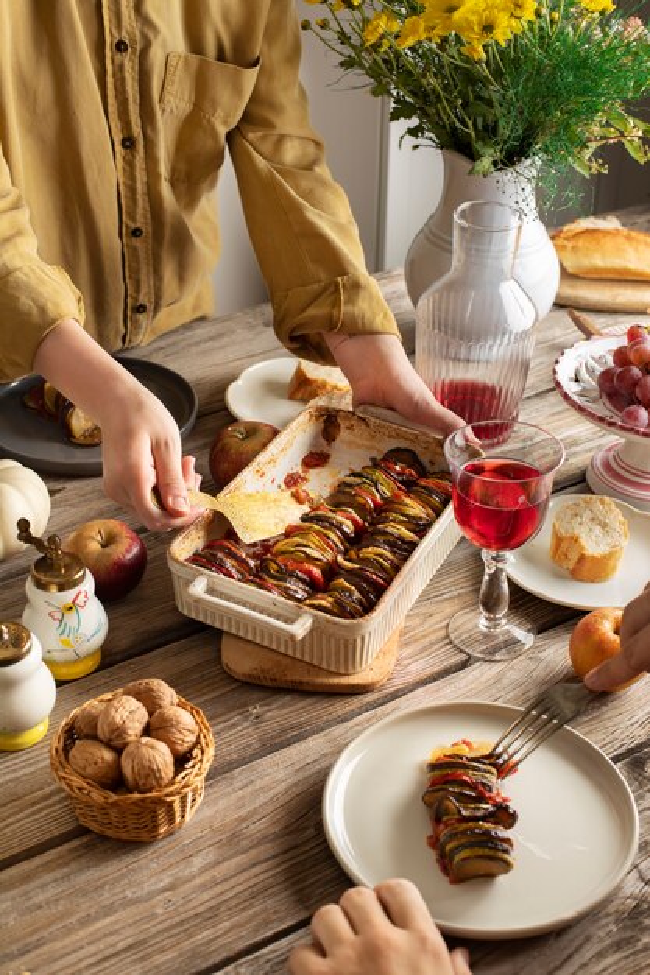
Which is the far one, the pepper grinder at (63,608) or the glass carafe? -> glass carafe
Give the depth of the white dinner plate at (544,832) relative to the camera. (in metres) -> 1.40
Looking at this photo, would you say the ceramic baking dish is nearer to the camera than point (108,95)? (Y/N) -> Y.
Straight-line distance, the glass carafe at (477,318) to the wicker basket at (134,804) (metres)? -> 0.70
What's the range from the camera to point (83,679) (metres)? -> 1.55
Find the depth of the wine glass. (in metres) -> 1.53
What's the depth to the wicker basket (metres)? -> 1.36
